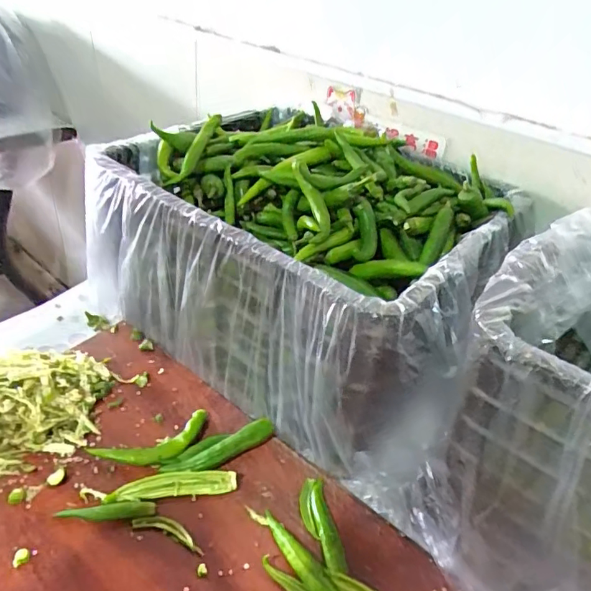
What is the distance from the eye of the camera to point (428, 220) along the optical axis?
1.915ft

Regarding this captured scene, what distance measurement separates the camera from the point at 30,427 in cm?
56.0

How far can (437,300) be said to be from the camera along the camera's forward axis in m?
0.444

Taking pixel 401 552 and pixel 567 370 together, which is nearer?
pixel 567 370

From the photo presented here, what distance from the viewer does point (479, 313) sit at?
1.303ft

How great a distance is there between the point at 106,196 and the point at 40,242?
4.149ft

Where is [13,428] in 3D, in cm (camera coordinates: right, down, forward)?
(-31.9, 15.1, 55.5)

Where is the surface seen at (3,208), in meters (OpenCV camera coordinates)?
(-0.702, -0.210, 1.175)

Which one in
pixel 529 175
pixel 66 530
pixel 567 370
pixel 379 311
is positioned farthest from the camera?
pixel 529 175

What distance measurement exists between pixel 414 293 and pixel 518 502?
0.672 feet

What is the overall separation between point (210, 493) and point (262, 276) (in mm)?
250

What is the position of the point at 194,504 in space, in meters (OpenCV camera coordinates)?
(-0.109, 0.225, 0.525)

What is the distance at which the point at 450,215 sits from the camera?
59.2 centimetres

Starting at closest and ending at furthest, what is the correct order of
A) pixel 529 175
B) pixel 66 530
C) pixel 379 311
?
1. pixel 379 311
2. pixel 66 530
3. pixel 529 175

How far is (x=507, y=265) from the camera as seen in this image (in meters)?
0.450

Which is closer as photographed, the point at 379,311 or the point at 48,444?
the point at 379,311

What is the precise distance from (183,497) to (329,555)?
0.166 metres

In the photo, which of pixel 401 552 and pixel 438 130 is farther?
pixel 438 130

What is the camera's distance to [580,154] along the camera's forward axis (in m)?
0.600

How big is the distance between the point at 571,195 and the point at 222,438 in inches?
21.17

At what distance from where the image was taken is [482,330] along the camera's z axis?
0.375 meters

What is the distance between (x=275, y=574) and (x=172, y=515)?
0.125 m

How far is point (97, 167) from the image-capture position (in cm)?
58.3
